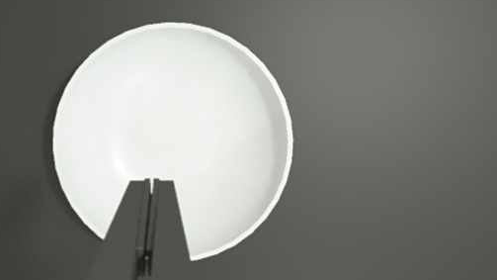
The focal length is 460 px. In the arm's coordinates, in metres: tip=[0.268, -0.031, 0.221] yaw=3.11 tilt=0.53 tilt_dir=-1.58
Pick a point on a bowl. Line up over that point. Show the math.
Bowl: pixel (176, 130)
Going straight down, the gripper lands at: (178, 135)
Offset right in the image ≈ -0.001 m
Offset up in the image ≈ 0.004 m
Image right, in the arm's axes = (cos(yaw), sin(yaw)) = (cos(3.11), sin(3.11)) = (-1.000, 0.032)
Image up, in the arm's axes = (-sin(yaw), cos(yaw)) = (-0.032, -1.000)
Move = offset right × image right + offset up × image up = -0.001 × (-1.000, 0.032) + 0.004 × (-0.032, -1.000) = (0.001, -0.004) m
Goal = tip + move = (0.268, -0.031) + (0.001, -0.004) = (0.269, -0.035) m
Distance to move = √(0.001² + (-0.004)²) = 0.004 m
Lined up before moving (within 0.02 m)? 0.004 < 0.02, so yes
